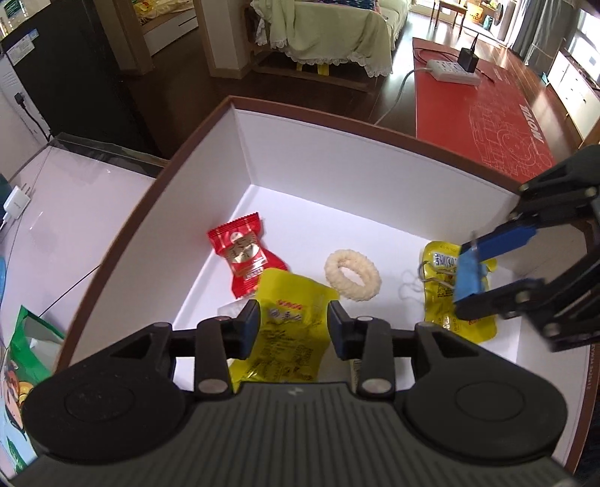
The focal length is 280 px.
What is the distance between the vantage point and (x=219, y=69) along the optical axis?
169.9cm

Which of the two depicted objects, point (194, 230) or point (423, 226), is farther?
point (423, 226)

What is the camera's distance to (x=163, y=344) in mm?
78

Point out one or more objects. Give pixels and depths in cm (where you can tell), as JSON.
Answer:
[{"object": "cream ring-shaped snack", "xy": [352, 273]}, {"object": "blue binder clip", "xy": [468, 277], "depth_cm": 15.1}, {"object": "red snack packet", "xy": [243, 259], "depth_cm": 23.5}, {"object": "red mat", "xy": [480, 104], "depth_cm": 53.6}, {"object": "green snack bag", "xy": [26, 337]}]

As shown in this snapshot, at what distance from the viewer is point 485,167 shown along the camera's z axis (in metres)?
0.163

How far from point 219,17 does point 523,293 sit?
1946mm

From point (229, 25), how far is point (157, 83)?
842 millimetres

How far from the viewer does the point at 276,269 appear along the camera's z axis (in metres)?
0.202

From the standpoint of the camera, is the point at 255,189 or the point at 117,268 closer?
the point at 117,268

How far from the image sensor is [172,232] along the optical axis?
194mm

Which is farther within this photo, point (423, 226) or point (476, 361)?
point (423, 226)

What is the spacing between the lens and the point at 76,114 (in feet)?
1.788

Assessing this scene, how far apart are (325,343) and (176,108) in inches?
73.60

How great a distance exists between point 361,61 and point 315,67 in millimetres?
407

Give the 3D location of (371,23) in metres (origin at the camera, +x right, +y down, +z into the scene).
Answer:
(0.409, -1.159, 1.133)

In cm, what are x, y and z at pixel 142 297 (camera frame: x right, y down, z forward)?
(-11.0, 4.2, 17.7)

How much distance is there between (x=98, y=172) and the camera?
341 mm

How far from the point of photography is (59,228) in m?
0.297
